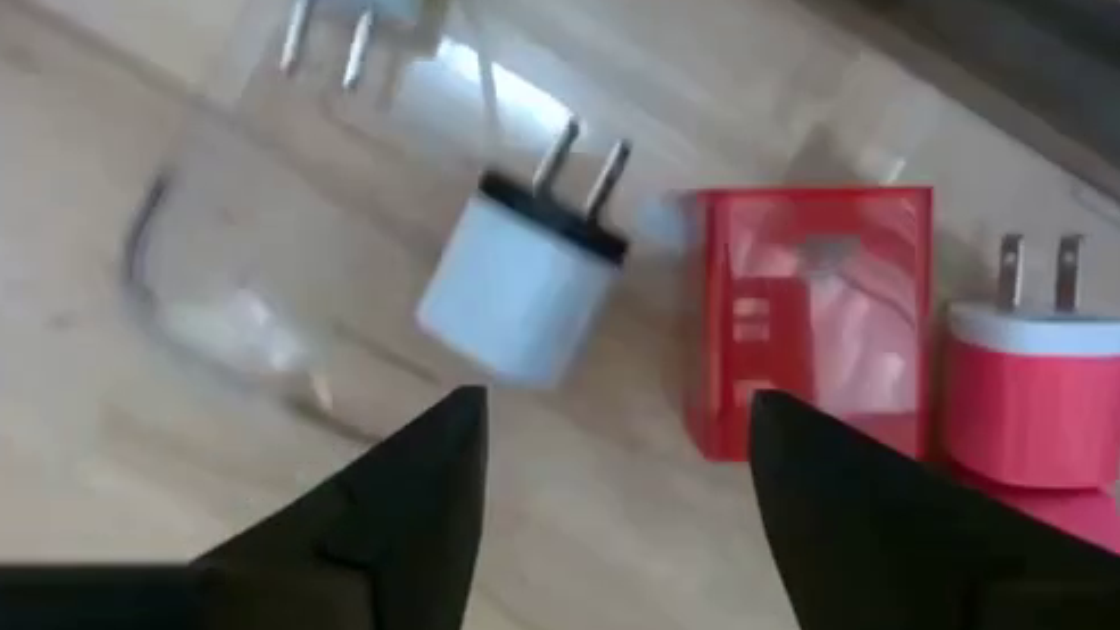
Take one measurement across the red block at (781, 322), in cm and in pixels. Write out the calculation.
True size ≈ 4.6 cm
Endpoints: (697, 322), (932, 322)
Size in the image = 932 - 697 = 235 px
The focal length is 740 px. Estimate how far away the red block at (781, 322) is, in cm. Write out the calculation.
Depth = focal length · true size / size in the image = 740 · 4.6 / 235 = 14.5 cm
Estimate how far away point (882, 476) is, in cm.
7.7
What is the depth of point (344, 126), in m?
0.167
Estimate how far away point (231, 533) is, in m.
0.178
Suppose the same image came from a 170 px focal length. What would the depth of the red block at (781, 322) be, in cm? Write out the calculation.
Depth = focal length · true size / size in the image = 170 · 4.6 / 235 = 3.3 cm
